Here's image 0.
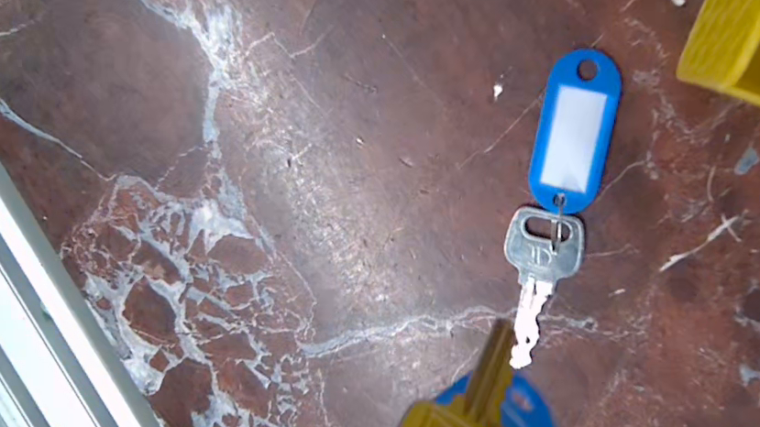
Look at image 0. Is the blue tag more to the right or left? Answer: right
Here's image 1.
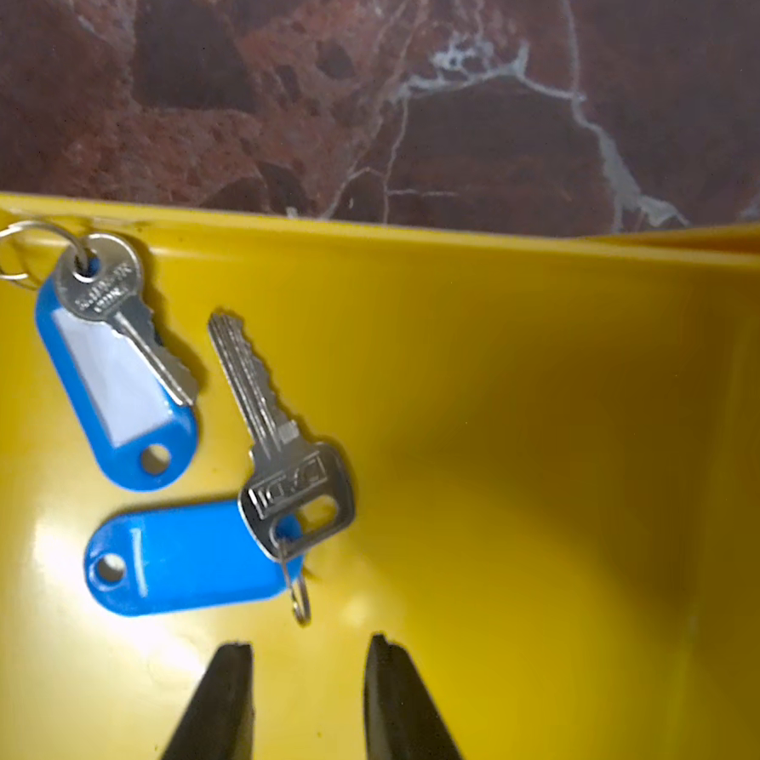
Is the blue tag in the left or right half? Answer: left
